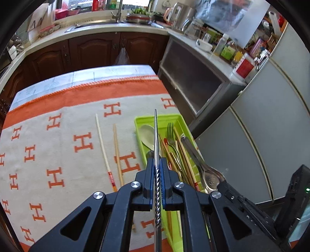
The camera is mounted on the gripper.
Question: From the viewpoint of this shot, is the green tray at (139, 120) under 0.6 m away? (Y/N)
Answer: Y.

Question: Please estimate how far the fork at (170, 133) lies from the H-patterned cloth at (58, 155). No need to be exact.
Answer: 0.28 m.

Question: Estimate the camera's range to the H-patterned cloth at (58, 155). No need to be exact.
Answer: 0.20 m.

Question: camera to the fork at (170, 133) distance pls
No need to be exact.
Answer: 0.29 m.

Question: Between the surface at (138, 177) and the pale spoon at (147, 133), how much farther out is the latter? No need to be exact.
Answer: 0.17 m.

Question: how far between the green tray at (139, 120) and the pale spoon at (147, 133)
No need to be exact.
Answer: 0.03 m.

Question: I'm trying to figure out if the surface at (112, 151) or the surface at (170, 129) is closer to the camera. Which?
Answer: The surface at (112, 151).

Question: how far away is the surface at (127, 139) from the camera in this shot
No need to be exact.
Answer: 0.27 m.

